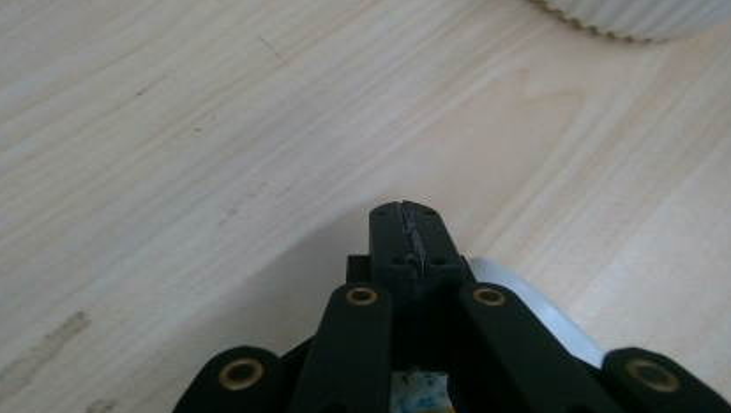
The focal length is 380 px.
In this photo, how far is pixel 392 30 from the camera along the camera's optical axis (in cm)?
15.1

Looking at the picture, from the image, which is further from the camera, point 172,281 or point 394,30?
point 394,30

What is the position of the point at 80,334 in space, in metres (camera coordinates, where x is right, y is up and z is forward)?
(-0.087, -0.039, 0.116)

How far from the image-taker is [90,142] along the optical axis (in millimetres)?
134

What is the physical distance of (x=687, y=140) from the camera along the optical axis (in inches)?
5.62

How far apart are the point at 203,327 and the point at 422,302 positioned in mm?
75

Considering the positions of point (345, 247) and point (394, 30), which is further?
point (394, 30)

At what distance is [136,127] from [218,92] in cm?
3.1

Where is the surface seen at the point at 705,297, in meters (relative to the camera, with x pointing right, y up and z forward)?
(0.114, -0.030, 0.126)

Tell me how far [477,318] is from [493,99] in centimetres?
10.3

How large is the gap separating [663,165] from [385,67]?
10.9 cm

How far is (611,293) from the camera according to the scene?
0.411ft

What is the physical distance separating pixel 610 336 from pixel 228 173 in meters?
0.137

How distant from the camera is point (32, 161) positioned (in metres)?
0.131

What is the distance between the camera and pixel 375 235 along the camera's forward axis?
0.089m

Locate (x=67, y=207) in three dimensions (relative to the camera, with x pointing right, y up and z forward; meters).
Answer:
(-0.099, 0.000, 0.127)

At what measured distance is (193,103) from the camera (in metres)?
0.139

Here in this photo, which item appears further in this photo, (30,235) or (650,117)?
(650,117)

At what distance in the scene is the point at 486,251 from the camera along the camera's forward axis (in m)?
0.128

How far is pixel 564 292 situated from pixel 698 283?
1.85 inches

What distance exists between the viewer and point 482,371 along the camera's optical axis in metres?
0.061
